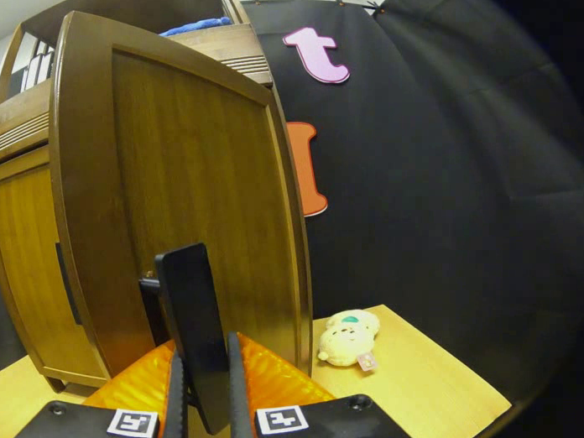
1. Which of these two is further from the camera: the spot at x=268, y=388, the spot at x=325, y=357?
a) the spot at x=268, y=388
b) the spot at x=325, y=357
b
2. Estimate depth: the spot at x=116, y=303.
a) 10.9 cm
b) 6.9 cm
a
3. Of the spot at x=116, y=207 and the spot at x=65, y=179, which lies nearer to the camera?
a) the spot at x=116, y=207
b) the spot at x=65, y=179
b
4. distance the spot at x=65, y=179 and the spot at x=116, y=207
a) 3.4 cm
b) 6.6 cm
a
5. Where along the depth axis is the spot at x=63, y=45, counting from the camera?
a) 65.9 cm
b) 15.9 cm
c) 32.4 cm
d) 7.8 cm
d
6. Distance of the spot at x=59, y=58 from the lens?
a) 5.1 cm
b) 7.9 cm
b
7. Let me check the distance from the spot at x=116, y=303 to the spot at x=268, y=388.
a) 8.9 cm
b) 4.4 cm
a
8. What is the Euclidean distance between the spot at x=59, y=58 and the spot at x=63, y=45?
1.1 cm.
